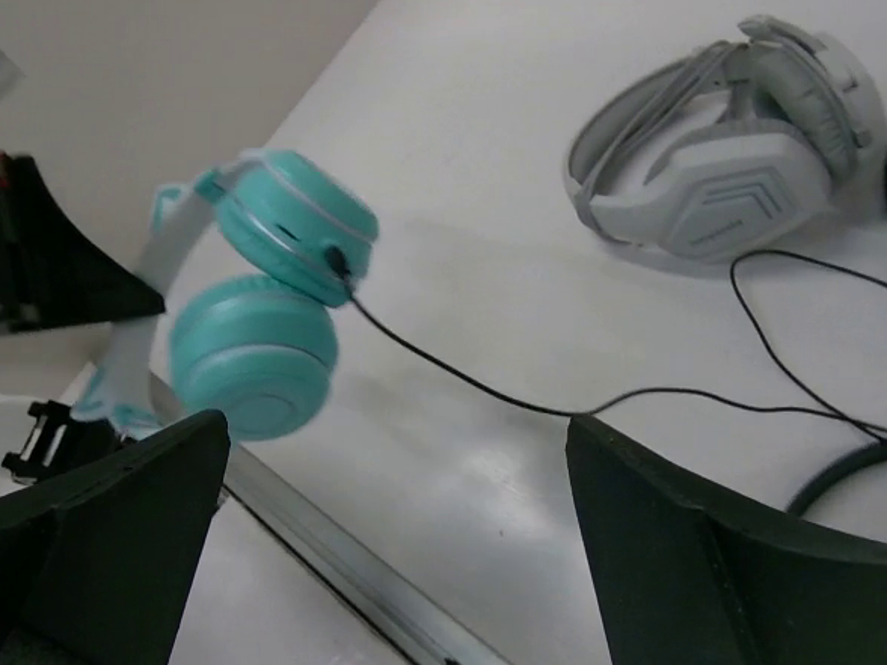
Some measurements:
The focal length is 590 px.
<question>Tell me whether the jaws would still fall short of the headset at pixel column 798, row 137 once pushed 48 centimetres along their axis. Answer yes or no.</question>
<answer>no</answer>
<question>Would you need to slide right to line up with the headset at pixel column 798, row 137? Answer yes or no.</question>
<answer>yes</answer>
